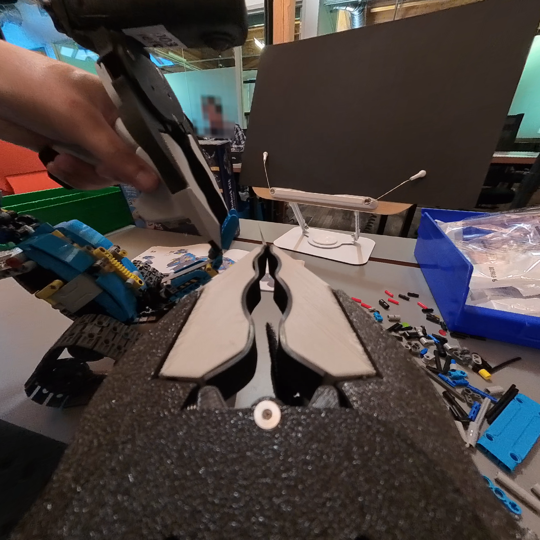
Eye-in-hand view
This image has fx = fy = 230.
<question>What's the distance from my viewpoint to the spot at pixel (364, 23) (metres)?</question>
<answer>Roughly 3.14m</answer>
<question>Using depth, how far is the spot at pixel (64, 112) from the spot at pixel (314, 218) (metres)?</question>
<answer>Roughly 2.98m</answer>
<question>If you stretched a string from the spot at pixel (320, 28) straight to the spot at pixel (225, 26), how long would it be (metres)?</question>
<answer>Roughly 4.14m</answer>
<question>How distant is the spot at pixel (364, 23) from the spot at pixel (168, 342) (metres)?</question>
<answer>Roughly 4.81m</answer>
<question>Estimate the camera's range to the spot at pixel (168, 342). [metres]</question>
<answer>Roughly 0.07m</answer>
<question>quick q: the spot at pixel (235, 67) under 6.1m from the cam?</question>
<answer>Yes</answer>
